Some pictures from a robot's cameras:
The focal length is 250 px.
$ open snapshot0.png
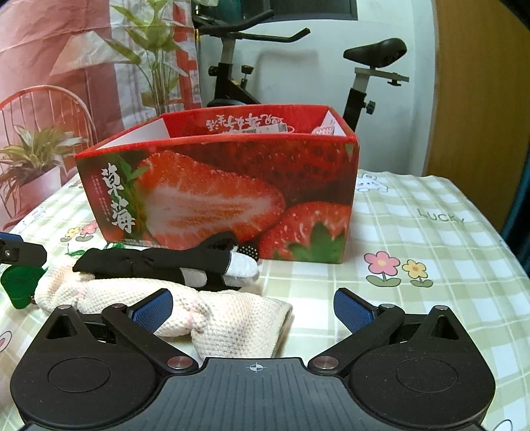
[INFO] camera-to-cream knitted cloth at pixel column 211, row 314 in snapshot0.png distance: 0.165 meters
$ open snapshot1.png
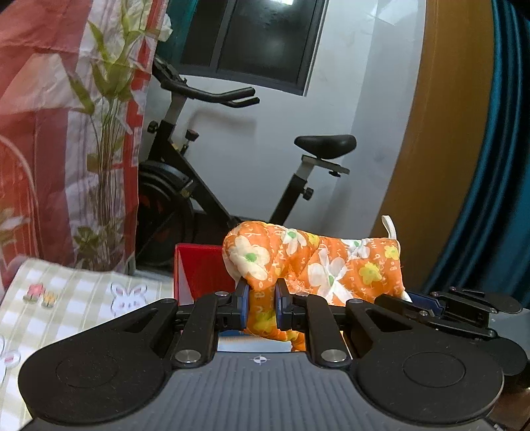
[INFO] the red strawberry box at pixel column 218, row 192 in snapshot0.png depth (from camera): 0.221 meters
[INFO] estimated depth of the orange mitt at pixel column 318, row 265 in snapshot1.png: 0.202 meters
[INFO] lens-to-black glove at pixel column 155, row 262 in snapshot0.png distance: 0.209 meters
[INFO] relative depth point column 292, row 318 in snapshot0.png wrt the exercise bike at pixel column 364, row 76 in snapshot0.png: -0.499 meters
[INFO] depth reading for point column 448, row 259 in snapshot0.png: 0.227 meters
